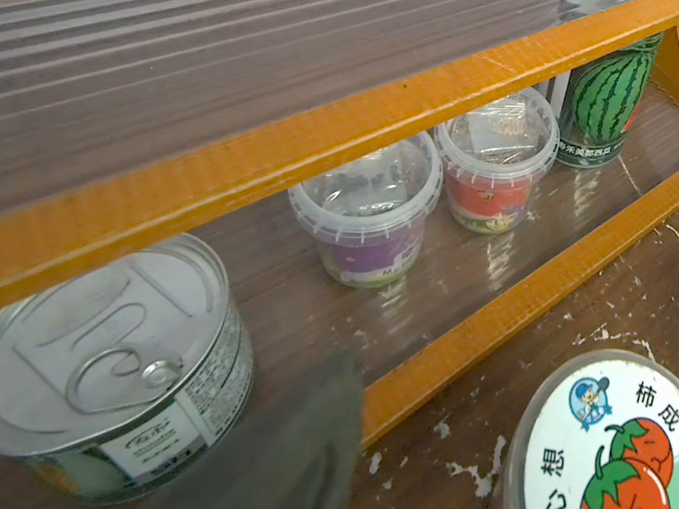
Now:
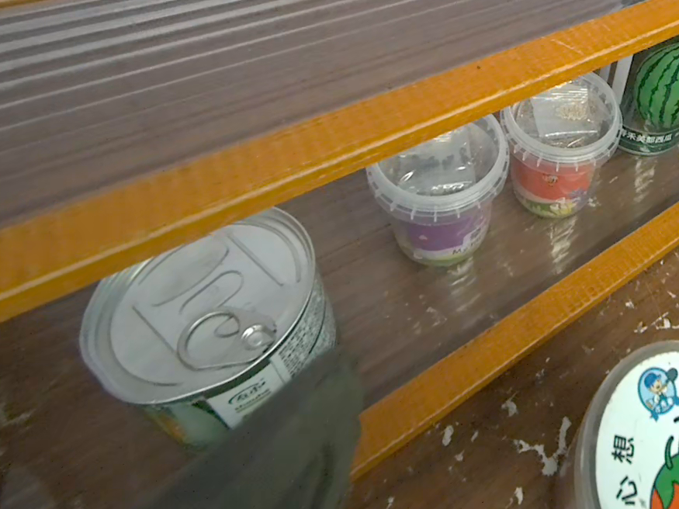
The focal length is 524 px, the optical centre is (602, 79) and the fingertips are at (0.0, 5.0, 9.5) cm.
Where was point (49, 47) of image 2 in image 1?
out of view
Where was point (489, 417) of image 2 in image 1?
[419, 441]
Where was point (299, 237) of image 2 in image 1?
[212, 263]
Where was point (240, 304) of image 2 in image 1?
[141, 339]
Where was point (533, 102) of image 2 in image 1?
[469, 117]
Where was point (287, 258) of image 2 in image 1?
[197, 287]
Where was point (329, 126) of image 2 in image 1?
[239, 149]
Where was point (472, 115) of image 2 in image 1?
[405, 131]
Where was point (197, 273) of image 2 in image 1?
[92, 307]
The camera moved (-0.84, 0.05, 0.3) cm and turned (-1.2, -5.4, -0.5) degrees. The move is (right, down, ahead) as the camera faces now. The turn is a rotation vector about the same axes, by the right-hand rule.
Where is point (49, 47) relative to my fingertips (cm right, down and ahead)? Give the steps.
In image 1: out of view, so can't triangulate
Depth ≈ 17.9 cm
Right of the camera = (x - centre x) * depth / focal length = (49 - 602) * 17.9 / 524 = -18.9 cm
Down from the camera = (y - centre y) * depth / focal length = (47 - 79) * 17.9 / 524 = -1.1 cm
From the fingertips = (right, down, depth) - fingertips = (-18.9, -1.1, 17.9) - (0.0, 5.0, 9.5) = (-18.9, -6.1, 8.4) cm
Between the fingers? no
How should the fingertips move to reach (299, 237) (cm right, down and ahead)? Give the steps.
In image 1: (212, 263)
Lens distortion: small, but non-square pixels can throw off triangulation
Depth ≈ 22.5 cm
Right of the camera ≈ -13.0 cm
Down from the camera ≈ 6.4 cm
From the fingertips = (right, down, depth) - fingertips = (-13.0, 6.4, 22.5) - (0.0, 5.0, 9.5) = (-13.0, 1.4, 13.0) cm
Between the fingers? no
